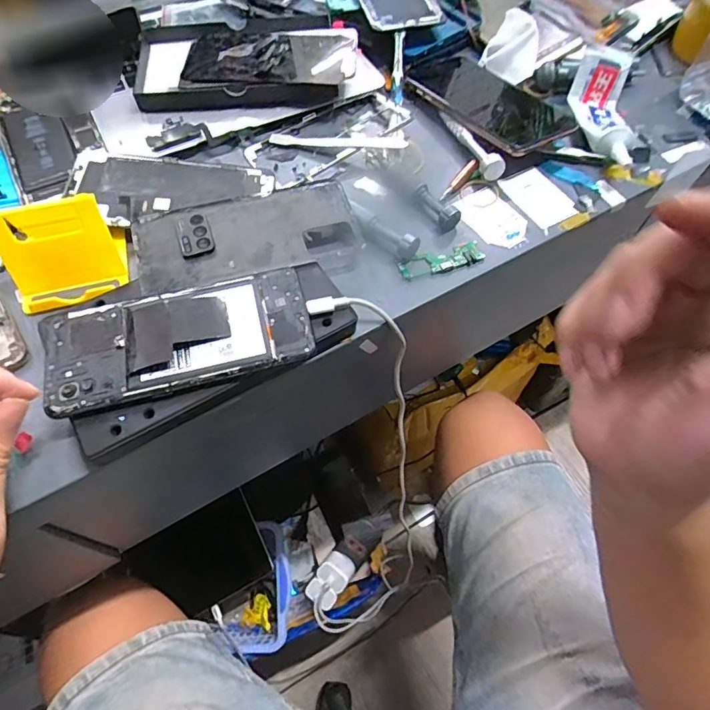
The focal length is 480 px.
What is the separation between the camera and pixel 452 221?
1.196 feet

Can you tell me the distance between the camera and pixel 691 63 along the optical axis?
0.470 m

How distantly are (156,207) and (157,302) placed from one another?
101 mm

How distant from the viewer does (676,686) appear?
30.7 cm

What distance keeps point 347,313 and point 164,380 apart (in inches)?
4.72

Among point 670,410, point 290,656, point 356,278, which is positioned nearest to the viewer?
point 670,410

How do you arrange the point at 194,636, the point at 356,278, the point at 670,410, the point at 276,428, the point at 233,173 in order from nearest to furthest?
the point at 670,410 < the point at 356,278 < the point at 233,173 < the point at 194,636 < the point at 276,428

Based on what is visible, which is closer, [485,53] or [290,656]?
[485,53]

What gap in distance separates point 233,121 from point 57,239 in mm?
183

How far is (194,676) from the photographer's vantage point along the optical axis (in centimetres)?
41.7

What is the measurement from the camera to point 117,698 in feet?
1.294

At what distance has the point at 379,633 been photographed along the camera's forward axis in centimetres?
86.3

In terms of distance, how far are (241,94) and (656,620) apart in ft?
1.624

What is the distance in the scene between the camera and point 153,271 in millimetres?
333

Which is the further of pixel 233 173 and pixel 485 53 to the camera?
pixel 485 53

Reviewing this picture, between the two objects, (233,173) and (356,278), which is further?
(233,173)

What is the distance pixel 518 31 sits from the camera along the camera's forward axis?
46.1cm

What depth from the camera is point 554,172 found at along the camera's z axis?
40.7cm

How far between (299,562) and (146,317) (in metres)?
0.566

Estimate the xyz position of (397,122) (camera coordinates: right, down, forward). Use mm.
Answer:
(37, -204, 425)

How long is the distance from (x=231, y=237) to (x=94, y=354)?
0.120m

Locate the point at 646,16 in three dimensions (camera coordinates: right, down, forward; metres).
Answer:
(0.305, -0.354, 0.507)

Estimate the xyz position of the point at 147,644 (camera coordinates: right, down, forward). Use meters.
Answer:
(-0.181, 0.253, 0.424)
